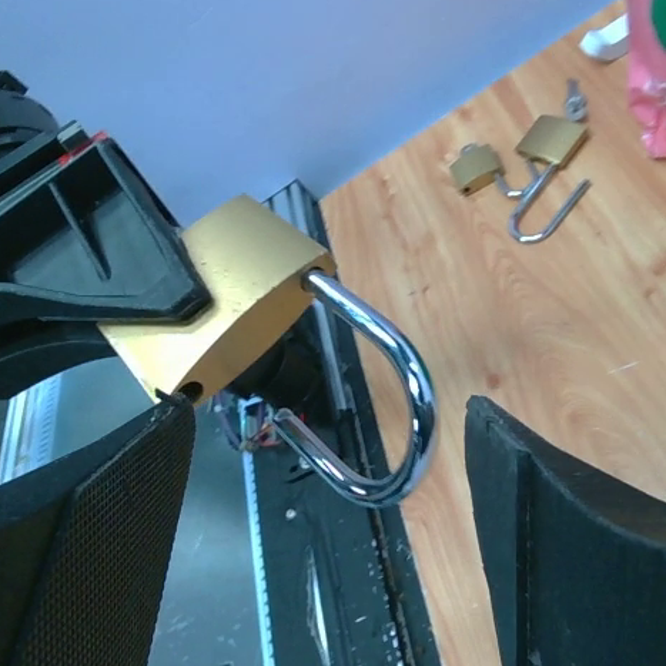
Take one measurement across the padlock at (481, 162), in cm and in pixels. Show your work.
Real size: about 5.0 cm
Edges: (453, 178), (497, 154)
Apparent size = sqrt((497 - 453)^2 + (178 - 154)^2) = 50 px
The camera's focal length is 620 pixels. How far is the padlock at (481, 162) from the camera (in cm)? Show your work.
Distance = focal length * real size / apparent size = 620 * 5.0 / 50 = 62.0 cm
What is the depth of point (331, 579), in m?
0.520
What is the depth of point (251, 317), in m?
0.173
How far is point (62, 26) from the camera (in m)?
0.618
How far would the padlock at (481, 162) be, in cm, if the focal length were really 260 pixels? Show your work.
Distance = focal length * real size / apparent size = 260 * 5.0 / 50 = 26.0 cm
